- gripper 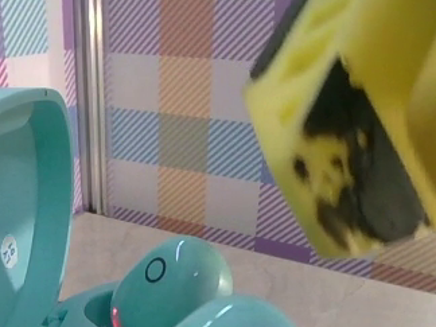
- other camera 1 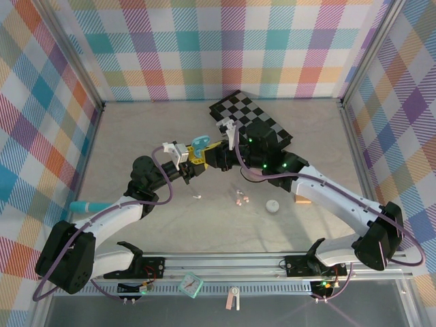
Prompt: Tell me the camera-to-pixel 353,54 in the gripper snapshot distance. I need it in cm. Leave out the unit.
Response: 7.3

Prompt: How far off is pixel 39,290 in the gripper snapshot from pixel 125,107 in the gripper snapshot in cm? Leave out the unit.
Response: 78.4

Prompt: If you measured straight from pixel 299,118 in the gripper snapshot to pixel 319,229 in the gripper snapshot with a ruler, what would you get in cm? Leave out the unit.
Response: 1.4

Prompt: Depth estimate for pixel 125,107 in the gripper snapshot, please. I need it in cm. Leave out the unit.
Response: 87.5

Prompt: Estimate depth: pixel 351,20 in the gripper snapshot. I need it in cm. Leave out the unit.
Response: 7.7

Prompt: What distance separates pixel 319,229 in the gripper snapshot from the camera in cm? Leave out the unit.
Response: 6.3

